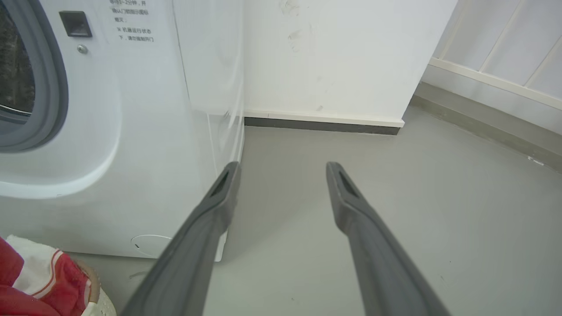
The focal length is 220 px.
Which one's further back, pixel (214, 31) or the dark skirting at (320, 125)? Use a full sentence.
Of pixel (214, 31) and the dark skirting at (320, 125), the one with the larger depth is the dark skirting at (320, 125).
Estimate the distance that separates the dark skirting at (320, 125) and pixel (306, 215). (Unit: cm) Use a full sentence.
The distance of the dark skirting at (320, 125) from pixel (306, 215) is about 46.0 cm.
Estimate the distance from the camera to pixel (403, 89). (Unit: cm) Tell me briefly.
Along the camera's viewing axis, pixel (403, 89) is 84.9 cm out.
